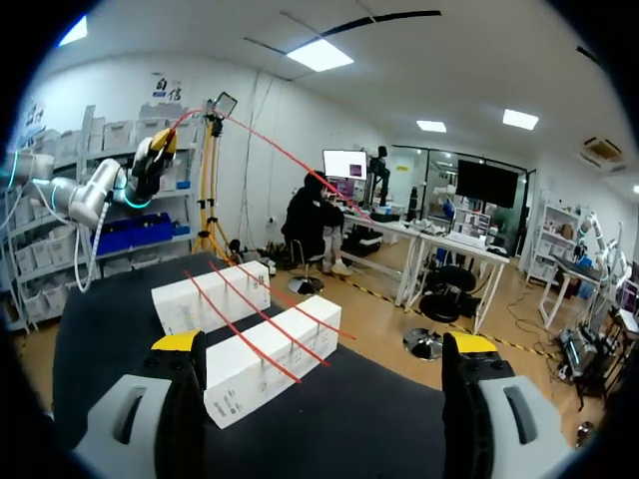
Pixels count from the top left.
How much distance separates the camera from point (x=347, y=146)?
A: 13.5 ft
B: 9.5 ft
A

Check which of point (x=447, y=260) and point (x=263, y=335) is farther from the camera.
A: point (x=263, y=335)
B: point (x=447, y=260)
B

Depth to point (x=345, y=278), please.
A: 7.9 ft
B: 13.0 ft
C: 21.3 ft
A

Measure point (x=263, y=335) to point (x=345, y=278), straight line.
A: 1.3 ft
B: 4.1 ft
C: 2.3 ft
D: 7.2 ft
D

